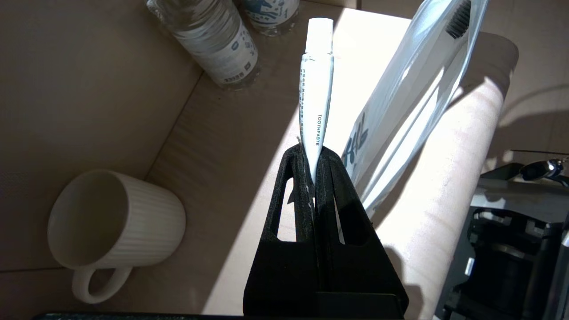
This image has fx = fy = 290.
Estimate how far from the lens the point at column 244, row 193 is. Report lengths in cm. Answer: 33.4 cm.
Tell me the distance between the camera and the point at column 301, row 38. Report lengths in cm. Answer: 37.4 cm.
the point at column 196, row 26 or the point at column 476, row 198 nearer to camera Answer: The point at column 196, row 26.
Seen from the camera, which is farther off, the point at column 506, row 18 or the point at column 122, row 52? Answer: The point at column 506, row 18.
